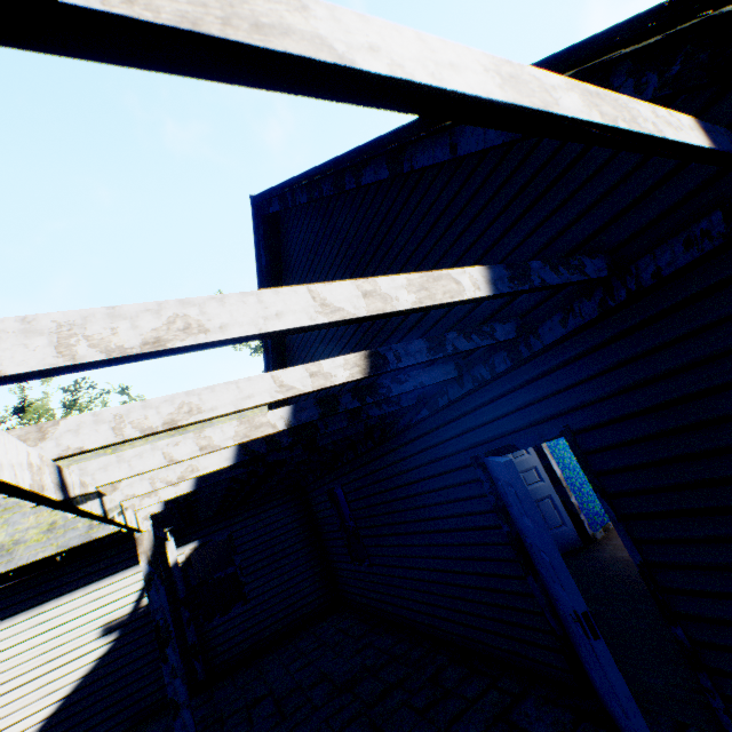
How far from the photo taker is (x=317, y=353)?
6.86 m

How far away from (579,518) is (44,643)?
32.9ft

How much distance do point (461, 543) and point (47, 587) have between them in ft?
26.6

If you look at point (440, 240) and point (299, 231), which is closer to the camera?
point (440, 240)

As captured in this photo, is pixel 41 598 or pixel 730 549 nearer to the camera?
pixel 730 549

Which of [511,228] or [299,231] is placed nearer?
[511,228]

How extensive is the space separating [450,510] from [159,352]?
4122mm

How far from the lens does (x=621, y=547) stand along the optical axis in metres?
5.76

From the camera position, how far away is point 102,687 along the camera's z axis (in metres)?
6.82

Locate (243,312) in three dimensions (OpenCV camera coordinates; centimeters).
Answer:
(-40, -17, 120)

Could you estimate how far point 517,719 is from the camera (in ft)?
11.0

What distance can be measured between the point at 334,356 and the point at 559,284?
4.53 metres

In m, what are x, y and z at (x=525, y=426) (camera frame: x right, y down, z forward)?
(1.41, 0.53, 3.23)

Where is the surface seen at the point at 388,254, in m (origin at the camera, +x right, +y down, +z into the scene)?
(0.27, -1.34, 4.39)

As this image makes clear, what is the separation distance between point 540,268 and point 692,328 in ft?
3.24

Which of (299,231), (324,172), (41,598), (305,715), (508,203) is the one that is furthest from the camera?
(41,598)

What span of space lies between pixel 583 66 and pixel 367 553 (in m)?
7.12

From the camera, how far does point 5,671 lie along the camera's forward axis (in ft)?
21.2

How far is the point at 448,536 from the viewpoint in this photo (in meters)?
4.54

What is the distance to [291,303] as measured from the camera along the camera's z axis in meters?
1.28

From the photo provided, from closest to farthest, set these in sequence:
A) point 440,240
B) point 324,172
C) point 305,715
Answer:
1. point 440,240
2. point 324,172
3. point 305,715

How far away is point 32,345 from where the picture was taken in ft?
3.05

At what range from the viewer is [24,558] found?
7039 mm
